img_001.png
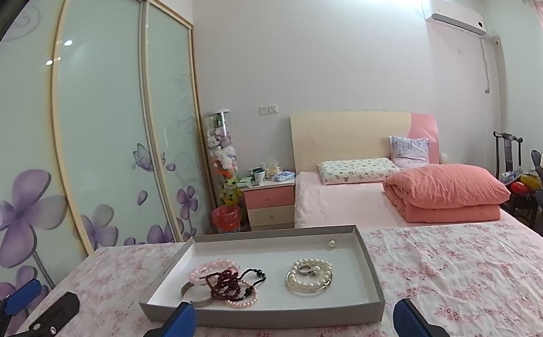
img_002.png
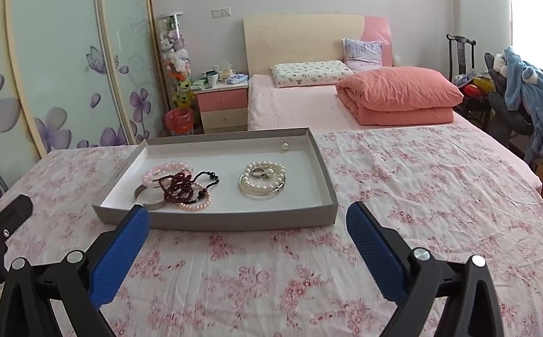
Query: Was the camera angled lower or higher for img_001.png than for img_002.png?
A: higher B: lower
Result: A
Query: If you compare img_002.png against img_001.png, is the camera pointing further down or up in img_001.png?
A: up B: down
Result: A
